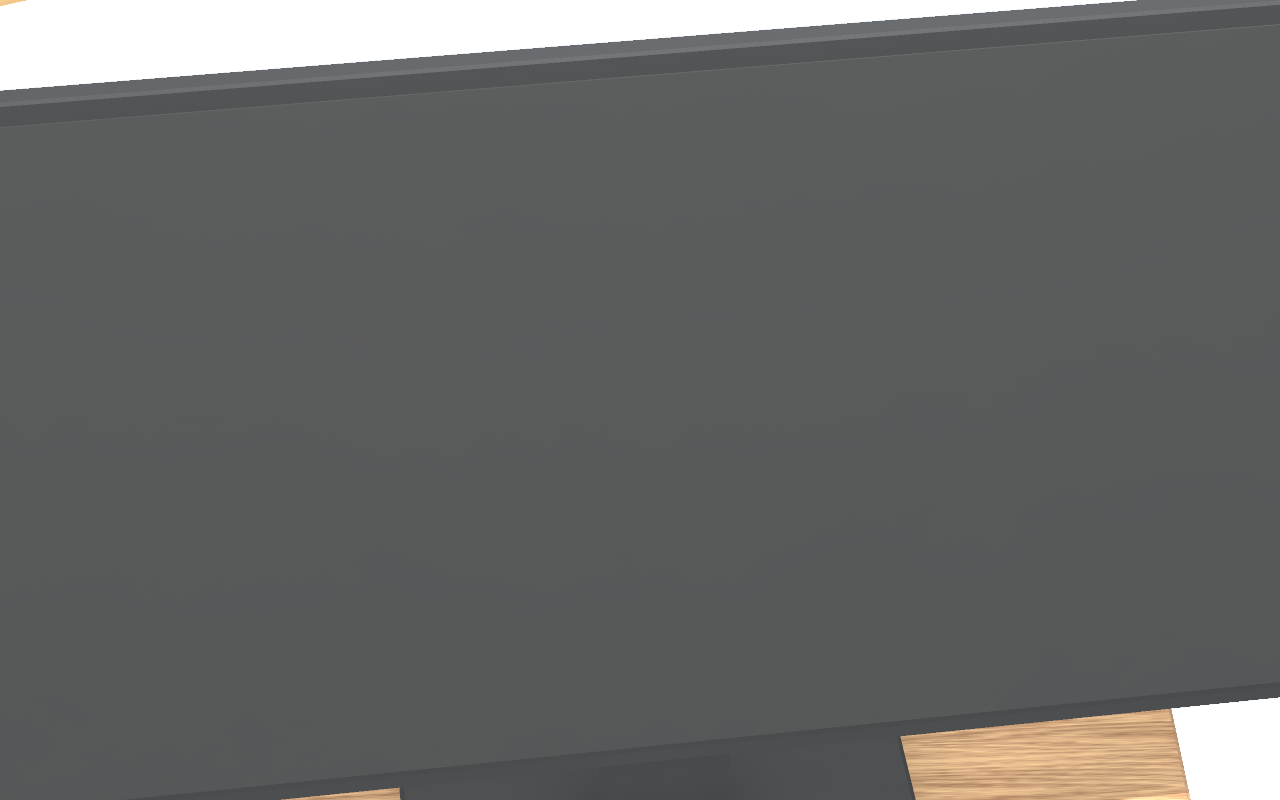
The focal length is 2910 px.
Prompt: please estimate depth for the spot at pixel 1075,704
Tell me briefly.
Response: Depth: 119.7 centimeters.

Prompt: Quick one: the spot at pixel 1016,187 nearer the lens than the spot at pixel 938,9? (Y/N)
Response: Y.

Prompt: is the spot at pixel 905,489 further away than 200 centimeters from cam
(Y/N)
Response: N.

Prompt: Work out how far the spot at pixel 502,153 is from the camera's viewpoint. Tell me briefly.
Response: Roughly 95.0 centimeters.

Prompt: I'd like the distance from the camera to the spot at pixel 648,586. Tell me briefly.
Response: Approximately 111.1 centimeters.

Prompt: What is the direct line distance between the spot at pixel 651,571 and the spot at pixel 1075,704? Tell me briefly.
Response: Best guess: 20.7 centimeters.

